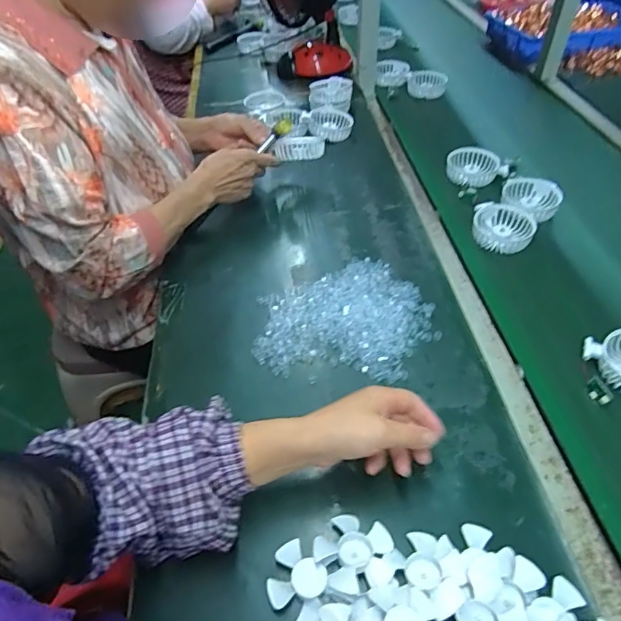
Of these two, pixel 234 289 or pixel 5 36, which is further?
pixel 234 289

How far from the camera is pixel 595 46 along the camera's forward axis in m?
1.282

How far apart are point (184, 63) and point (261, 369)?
1.317 meters

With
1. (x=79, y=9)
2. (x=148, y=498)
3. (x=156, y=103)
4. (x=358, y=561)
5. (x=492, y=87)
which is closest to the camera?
(x=148, y=498)

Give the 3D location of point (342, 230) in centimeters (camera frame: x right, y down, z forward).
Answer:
(5.3, -13.0, 77.0)

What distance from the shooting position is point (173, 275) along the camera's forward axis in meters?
0.737

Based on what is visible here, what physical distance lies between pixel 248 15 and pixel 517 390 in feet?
5.423

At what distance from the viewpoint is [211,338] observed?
2.040ft

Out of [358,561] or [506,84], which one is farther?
[506,84]

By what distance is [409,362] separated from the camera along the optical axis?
1.894 feet

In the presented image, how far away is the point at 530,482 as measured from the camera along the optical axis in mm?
475

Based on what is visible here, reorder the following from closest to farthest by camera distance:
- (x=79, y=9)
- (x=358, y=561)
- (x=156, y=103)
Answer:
(x=358, y=561) → (x=79, y=9) → (x=156, y=103)

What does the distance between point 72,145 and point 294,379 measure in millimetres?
390

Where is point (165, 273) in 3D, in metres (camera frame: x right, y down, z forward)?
(-0.230, -0.058, 0.751)

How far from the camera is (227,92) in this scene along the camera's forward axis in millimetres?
1364

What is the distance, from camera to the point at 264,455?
41.0 centimetres

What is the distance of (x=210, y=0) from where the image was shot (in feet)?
5.217

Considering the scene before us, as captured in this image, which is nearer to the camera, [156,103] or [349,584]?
[349,584]

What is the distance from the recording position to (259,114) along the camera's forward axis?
102.8 cm

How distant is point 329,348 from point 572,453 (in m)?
0.369

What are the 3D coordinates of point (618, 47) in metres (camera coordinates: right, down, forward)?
(0.834, -0.713, 1.280)

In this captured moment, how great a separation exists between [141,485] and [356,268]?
0.424 metres

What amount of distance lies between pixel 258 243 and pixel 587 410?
54.5 cm
